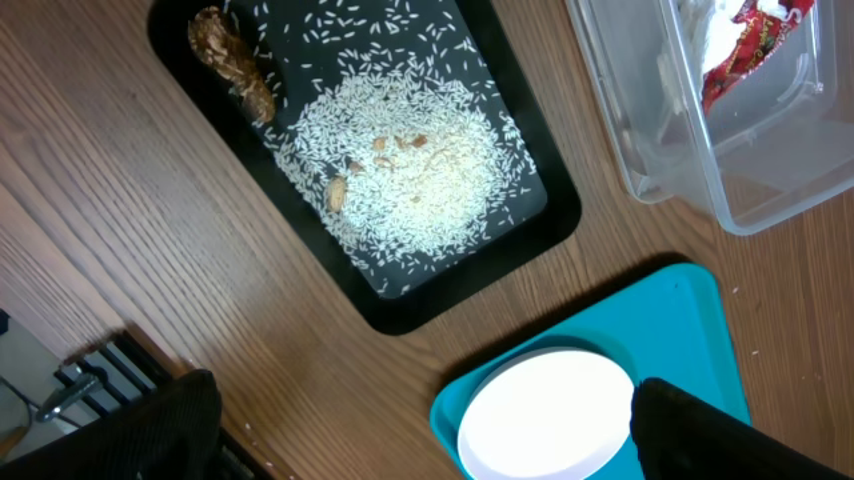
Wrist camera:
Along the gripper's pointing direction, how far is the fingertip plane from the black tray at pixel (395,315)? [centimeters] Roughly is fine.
23 centimeters
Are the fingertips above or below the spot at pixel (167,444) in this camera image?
Above
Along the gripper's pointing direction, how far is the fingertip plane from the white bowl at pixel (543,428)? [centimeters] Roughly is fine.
25 centimeters
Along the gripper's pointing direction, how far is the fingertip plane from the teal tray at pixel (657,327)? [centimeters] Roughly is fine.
28 centimeters
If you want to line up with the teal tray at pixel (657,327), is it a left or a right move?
Right
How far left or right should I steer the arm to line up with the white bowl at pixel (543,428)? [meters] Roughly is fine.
0.12 meters right
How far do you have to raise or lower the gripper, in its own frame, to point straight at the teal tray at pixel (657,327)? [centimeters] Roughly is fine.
20 centimeters down
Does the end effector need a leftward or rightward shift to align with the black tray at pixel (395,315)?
Left
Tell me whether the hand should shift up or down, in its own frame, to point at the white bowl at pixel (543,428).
Down
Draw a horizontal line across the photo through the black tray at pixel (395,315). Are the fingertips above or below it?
Below
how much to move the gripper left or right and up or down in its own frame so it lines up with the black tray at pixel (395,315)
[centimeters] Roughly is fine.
3 centimeters left, then 14 centimeters down
